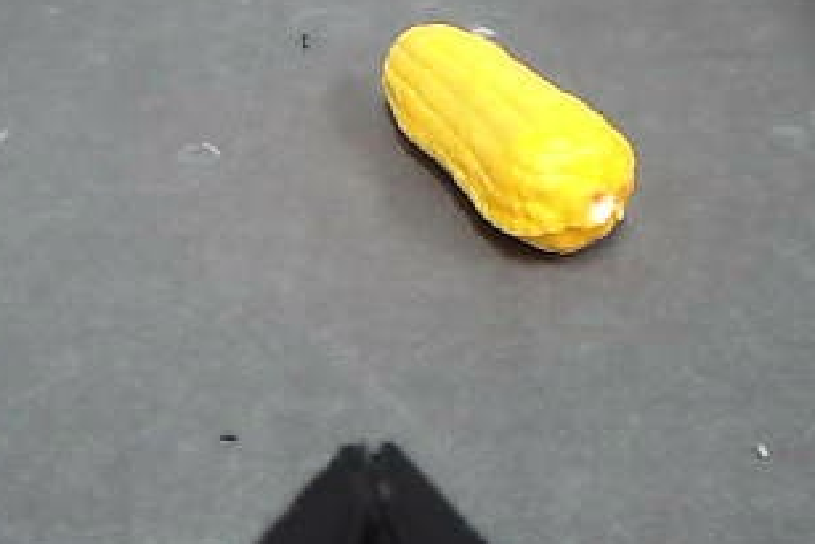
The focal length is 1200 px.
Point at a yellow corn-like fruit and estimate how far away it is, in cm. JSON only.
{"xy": [534, 157], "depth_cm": 35.7}
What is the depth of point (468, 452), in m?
0.302
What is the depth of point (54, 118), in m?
0.453
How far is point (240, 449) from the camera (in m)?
0.303
